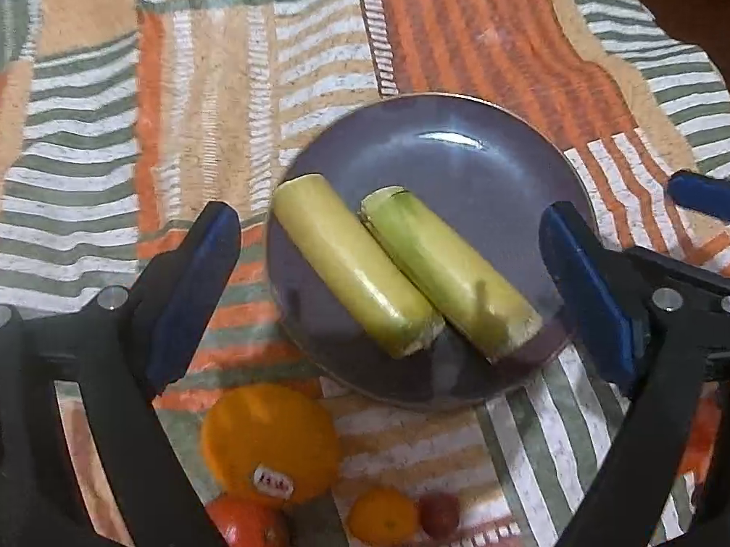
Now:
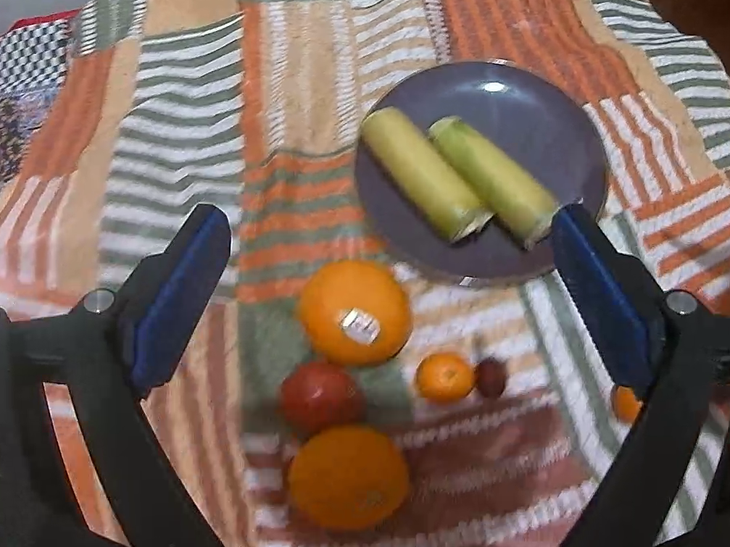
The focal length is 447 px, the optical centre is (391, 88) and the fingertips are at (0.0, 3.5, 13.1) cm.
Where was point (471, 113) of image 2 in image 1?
[420, 176]
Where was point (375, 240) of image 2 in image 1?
[295, 347]
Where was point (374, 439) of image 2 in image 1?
out of view
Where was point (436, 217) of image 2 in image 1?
[371, 328]
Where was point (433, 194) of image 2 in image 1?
[367, 299]
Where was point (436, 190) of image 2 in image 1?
[372, 293]
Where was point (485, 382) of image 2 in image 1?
[432, 523]
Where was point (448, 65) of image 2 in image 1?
[391, 101]
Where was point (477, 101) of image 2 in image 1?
[429, 155]
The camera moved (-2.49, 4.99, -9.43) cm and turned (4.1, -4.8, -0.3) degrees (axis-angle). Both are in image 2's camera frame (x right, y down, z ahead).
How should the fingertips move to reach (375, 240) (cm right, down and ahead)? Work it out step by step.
Same point in image 1: (295, 347)
Lens distortion: too large to triangulate
Depth: about 29.8 cm
Right of the camera: about -1.2 cm
Down from the camera: about 10.6 cm
From the fingertips = (right, down, depth) - fingertips = (-1.2, 10.6, 29.8) - (0.0, 3.5, 13.1) = (-1.2, 7.1, 16.7) cm
Between the fingers? no
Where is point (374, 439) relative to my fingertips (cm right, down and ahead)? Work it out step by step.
Same point in image 1: out of view, so can't triangulate
Depth: about 17.7 cm
Right of the camera: about -0.9 cm
Down from the camera: about 18.1 cm
From the fingertips = (right, down, depth) - fingertips = (-0.9, 18.1, 17.7) - (0.0, 3.5, 13.1) = (-0.9, 14.6, 4.6) cm
Between the fingers? no
